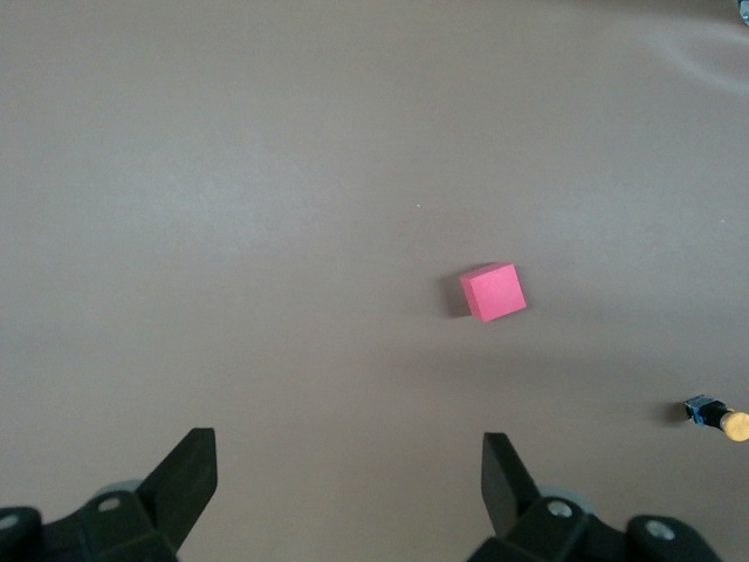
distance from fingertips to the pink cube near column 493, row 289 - 45 cm
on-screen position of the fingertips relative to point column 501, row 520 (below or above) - above
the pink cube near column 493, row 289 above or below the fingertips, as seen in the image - above
